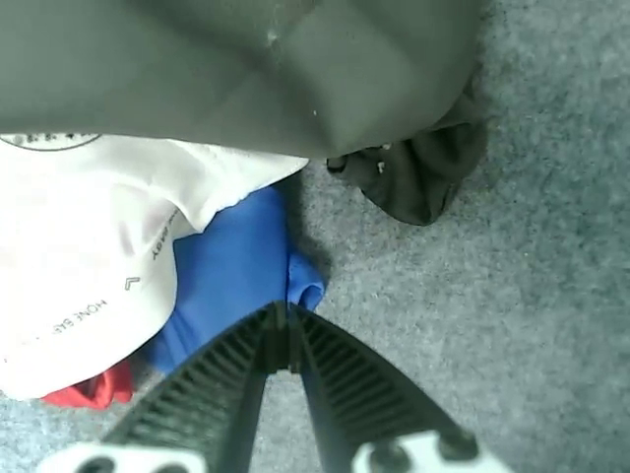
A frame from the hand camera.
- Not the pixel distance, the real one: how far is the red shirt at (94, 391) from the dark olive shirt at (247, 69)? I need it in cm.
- 13.7cm.
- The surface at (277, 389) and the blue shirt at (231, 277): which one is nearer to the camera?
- The blue shirt at (231, 277).
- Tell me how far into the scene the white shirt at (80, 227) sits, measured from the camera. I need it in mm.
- 132mm.
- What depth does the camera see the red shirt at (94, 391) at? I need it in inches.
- 6.9in.
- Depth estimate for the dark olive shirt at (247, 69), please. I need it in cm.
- 12.4cm.
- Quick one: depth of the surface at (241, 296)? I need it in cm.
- 17.8cm.
